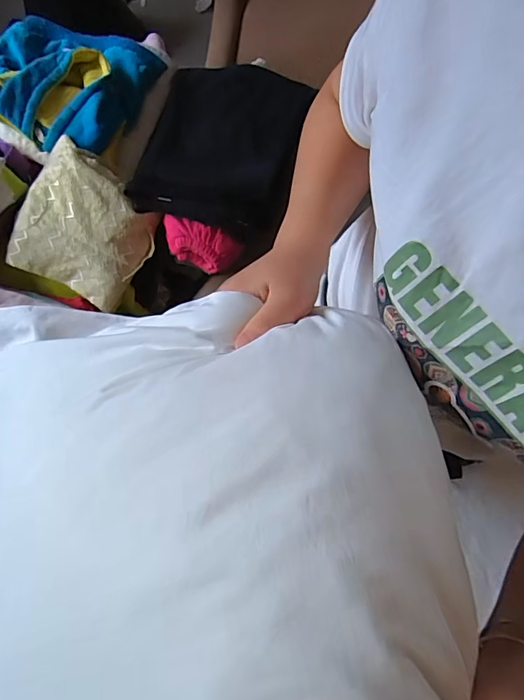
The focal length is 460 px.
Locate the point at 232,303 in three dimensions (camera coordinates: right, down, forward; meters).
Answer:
(-0.021, -0.034, 0.317)

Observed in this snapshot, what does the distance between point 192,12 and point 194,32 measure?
0.237 feet

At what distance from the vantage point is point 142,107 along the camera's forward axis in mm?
794

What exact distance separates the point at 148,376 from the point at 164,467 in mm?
63

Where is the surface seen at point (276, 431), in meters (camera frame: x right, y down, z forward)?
(0.007, 0.040, 0.246)

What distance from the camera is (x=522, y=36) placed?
17.9 centimetres

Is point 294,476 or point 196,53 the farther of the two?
point 196,53

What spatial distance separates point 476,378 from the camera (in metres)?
0.28

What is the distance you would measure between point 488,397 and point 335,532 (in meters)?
0.13

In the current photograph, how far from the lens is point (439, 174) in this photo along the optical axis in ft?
0.78

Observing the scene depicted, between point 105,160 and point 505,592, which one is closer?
point 505,592

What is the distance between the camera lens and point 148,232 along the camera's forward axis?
766mm

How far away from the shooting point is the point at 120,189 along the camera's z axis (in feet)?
2.37

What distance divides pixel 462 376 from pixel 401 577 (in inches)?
4.86

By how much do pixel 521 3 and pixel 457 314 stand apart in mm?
155

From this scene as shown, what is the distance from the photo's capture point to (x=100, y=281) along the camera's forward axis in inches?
29.76

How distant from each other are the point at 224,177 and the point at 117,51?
12.26 inches

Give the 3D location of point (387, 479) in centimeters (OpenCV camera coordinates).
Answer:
(6.2, 6.2, 23.7)

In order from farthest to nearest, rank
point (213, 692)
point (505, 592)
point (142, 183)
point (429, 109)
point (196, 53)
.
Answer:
point (196, 53)
point (142, 183)
point (505, 592)
point (429, 109)
point (213, 692)

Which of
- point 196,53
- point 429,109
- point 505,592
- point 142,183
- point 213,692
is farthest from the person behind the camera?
point 196,53

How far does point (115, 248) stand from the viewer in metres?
0.74

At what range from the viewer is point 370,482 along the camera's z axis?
0.23m

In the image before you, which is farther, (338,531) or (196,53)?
(196,53)
